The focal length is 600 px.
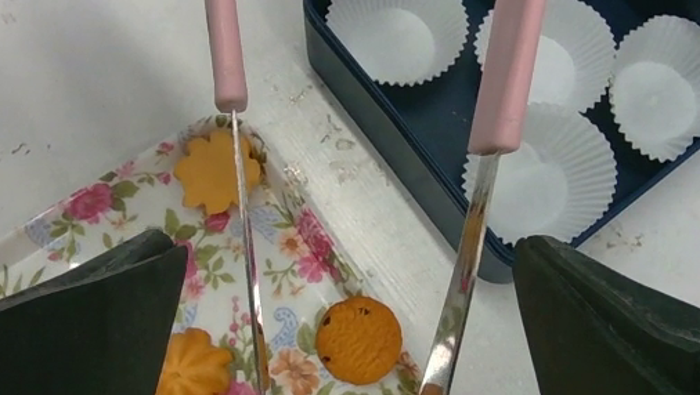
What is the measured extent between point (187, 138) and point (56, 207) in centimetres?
7.4

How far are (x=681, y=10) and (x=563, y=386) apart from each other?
0.298 meters

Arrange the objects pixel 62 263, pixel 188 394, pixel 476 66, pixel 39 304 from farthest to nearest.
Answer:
pixel 476 66 > pixel 62 263 > pixel 188 394 > pixel 39 304

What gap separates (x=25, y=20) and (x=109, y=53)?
0.185 ft

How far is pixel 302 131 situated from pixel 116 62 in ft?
0.379

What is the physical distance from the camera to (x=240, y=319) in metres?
0.307

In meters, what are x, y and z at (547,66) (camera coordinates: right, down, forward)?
(0.115, -0.077, 0.347)

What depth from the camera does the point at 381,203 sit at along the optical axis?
0.328 m

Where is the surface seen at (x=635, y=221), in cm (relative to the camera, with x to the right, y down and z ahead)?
(15.8, 1.3, 32.9)

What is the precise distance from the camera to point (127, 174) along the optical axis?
12.42 inches

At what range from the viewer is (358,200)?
1.076 ft

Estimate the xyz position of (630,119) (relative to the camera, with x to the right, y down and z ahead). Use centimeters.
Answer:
(16.0, -4.5, 33.8)

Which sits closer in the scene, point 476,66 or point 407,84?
point 407,84

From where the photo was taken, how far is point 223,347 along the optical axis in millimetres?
304

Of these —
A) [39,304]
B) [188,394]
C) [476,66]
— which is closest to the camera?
[39,304]

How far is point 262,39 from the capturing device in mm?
351

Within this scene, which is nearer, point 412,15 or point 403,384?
point 403,384

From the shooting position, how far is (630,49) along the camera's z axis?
1.081ft

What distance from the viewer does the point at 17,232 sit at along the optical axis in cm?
30.3

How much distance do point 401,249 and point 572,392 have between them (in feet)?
0.691

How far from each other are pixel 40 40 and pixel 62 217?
0.113m

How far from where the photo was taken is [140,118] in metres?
0.337

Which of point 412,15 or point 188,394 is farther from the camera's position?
point 412,15
